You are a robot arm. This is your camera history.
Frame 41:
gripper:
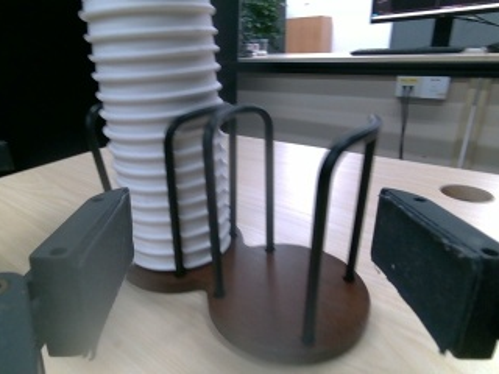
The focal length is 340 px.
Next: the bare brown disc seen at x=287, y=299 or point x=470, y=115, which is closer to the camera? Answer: bare brown disc seen at x=287, y=299
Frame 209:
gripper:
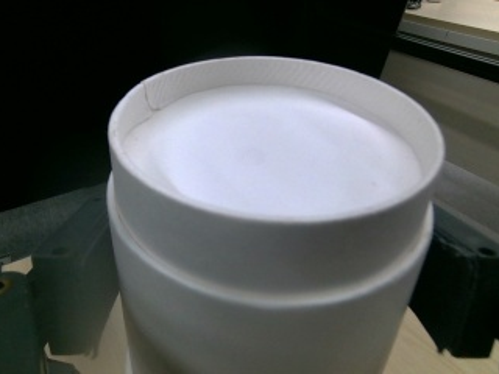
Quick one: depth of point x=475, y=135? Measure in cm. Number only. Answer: 133.7
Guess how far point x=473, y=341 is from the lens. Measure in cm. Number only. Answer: 7.7
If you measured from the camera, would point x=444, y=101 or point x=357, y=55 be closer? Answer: point x=357, y=55
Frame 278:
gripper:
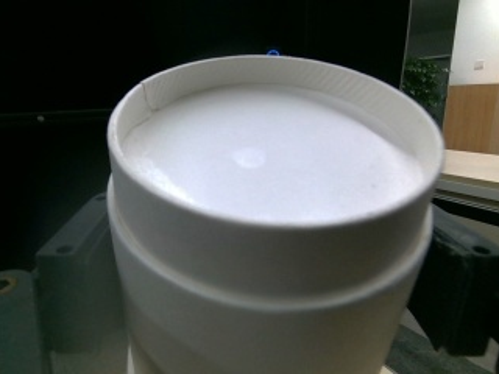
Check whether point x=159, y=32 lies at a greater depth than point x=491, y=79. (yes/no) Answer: no
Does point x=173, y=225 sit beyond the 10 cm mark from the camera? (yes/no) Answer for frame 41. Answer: yes
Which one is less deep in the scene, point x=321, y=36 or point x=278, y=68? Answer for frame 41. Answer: point x=278, y=68
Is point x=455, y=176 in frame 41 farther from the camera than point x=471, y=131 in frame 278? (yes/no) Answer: no
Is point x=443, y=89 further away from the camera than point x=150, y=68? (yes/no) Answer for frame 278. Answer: yes
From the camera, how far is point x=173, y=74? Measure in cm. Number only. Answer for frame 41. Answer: 20.0
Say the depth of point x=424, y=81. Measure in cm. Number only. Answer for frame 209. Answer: 142.4
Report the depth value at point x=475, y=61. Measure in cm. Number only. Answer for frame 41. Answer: 94.7
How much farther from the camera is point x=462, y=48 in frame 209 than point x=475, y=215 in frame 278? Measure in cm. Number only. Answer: 22.9
